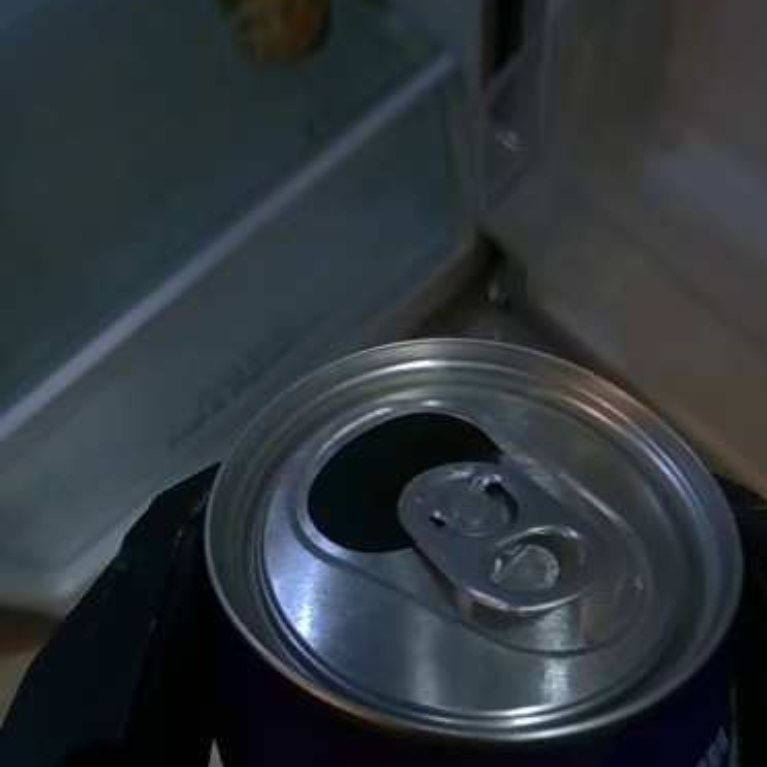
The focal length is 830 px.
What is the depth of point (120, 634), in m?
0.069
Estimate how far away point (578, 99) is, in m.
0.441
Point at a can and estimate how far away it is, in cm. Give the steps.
Pixel: (475, 557)
Opposite edges: (225, 621), (730, 621)
Apparent size = 730 - 225 = 505 px
Actual size ≈ 4.4 cm
Distance from the camera = focal length · actual size / apparent size = 830 · 4.4 / 505 = 7.2 cm
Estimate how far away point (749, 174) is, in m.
0.406
